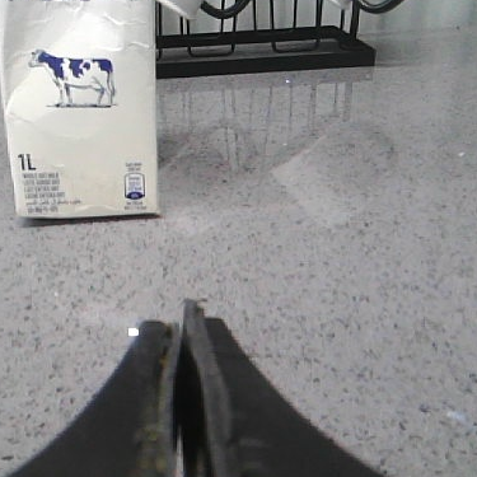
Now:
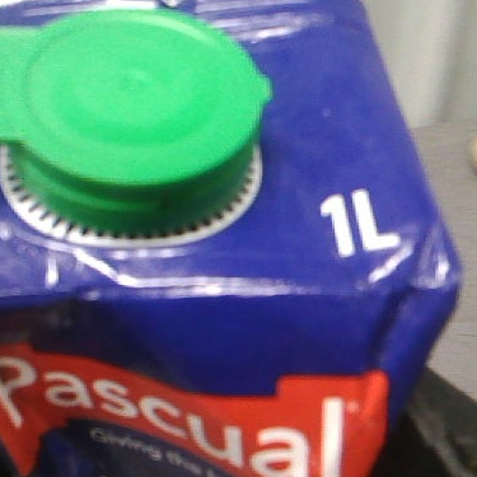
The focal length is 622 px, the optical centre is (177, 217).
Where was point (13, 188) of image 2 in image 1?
out of view
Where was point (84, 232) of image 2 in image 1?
out of view
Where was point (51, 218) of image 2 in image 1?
out of view
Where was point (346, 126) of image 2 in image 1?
out of view
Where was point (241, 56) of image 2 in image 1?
out of view
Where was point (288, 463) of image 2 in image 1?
out of view
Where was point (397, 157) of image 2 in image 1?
out of view
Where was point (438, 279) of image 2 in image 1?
out of view
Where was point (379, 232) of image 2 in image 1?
out of view
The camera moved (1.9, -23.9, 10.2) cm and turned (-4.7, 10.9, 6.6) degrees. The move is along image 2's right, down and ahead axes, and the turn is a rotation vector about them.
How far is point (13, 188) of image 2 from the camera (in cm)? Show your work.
Same point in image 1: out of view, so can't triangulate
Depth by eye ~ 6.8 cm
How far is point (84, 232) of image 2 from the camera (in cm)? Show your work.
Same point in image 1: out of view, so can't triangulate
Depth by eye ~ 6.4 cm
